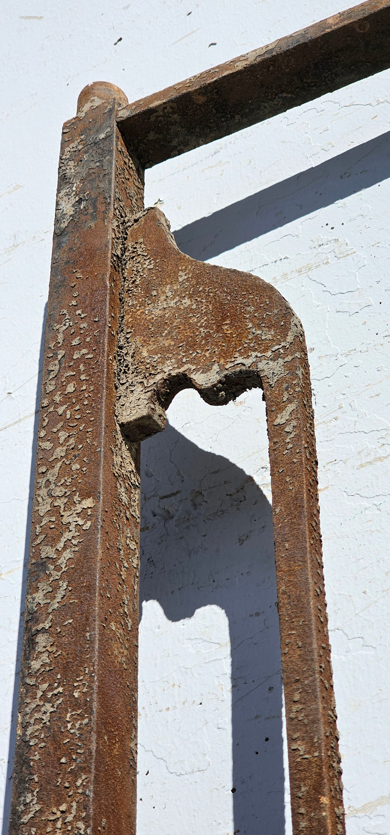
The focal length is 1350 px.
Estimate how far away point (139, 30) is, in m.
1.37
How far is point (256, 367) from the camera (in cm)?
95.3
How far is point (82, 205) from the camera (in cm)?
107.2
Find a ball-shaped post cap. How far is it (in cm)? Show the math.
Pixel: (100, 94)
Opposite edges: (78, 97), (124, 92)
Size in pixels = √((124 - 78)² + (97 - 92)²) = 46 px
Physical size ≈ 3.8 cm
Depth = focal length · physical size / size in pixels = 1350 · 3.8 / 46 = 111.5 cm
